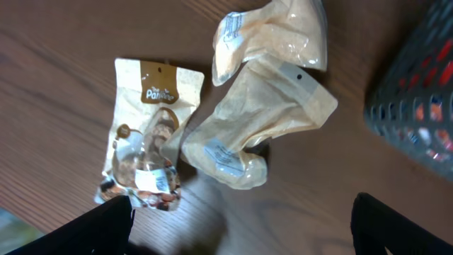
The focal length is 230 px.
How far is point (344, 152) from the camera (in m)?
0.368
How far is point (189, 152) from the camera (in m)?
0.360
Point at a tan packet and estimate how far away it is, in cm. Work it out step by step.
Location: (277, 103)
Edge pixels: (216, 178), (303, 71)
Size in pixels = √((303 − 216)² + (178 − 71)²) = 138 px
Physical size ≈ 20.3 cm
Distance = focal length × physical size ÷ size in pixels = 230 × 20.3 ÷ 138 = 33.8 cm
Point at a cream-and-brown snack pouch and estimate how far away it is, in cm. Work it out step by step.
Location: (158, 87)
Edge pixels: (139, 206), (160, 63)
Size in pixels = √((160 − 139)² + (206 − 63)²) = 145 px
Physical size ≈ 22.2 cm
Distance = focal length × physical size ÷ size in pixels = 230 × 22.2 ÷ 145 = 35.2 cm
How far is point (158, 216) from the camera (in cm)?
38.0
